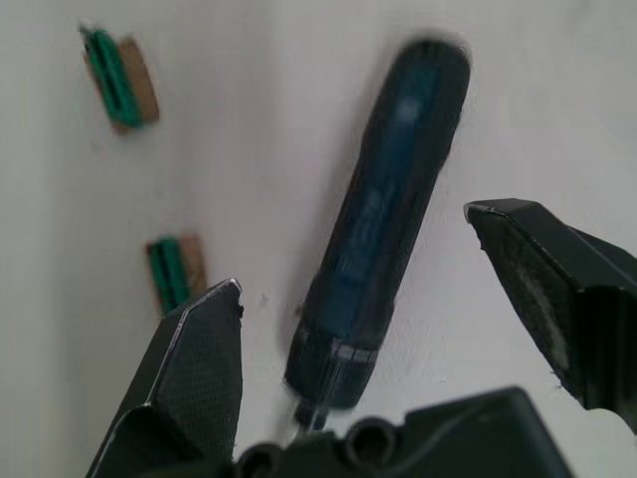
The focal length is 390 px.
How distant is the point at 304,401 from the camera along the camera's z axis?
0.494ft

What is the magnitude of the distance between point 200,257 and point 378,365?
9.1cm

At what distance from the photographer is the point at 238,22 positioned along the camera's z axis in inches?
6.58

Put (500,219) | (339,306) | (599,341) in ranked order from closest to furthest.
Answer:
1. (599,341)
2. (500,219)
3. (339,306)

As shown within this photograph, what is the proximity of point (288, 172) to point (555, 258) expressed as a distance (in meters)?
0.121

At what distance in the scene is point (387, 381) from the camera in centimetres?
17.3

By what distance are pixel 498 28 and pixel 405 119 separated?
7.4 cm

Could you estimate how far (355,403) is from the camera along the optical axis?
0.154 m

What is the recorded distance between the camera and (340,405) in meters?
0.150

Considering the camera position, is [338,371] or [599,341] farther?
[338,371]

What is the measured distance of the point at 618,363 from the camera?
0.061m

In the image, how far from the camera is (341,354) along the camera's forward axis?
5.72 inches

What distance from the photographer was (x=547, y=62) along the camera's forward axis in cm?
17.4

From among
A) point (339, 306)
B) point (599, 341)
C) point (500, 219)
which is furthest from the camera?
point (339, 306)

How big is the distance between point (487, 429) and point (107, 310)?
0.526 feet

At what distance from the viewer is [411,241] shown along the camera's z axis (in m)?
0.151

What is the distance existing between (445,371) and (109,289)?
150mm

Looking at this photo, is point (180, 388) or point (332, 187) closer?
point (180, 388)

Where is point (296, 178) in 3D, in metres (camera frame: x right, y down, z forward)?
(-0.010, -0.025, 0.171)

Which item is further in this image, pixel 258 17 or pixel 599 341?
pixel 258 17

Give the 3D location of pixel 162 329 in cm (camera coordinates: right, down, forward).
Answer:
(-3.2, 1.9, 7.8)

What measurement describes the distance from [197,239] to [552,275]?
135mm

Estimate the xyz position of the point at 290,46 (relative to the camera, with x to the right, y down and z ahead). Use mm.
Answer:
(-13, -83, 169)
